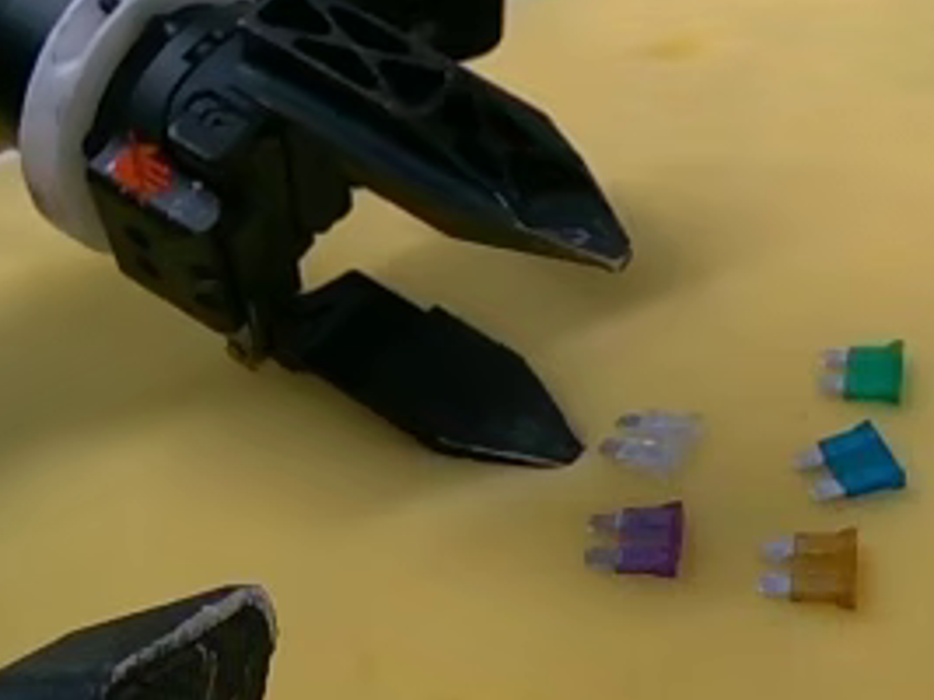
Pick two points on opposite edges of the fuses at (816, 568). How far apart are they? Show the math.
Actual size ~ 1.9 cm
Endpoints: (764, 568), (858, 568)
Apparent size = 858 - 764 = 94 px
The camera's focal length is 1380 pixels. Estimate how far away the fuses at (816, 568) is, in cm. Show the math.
Distance = focal length * actual size / apparent size = 1380 * 1.9 / 94 = 27.9 cm
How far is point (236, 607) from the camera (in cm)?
9.7
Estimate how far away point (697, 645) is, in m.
0.259
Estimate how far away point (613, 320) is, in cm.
33.7
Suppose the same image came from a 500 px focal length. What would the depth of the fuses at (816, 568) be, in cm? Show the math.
Distance = focal length * actual size / apparent size = 500 * 1.9 / 94 = 10.1 cm
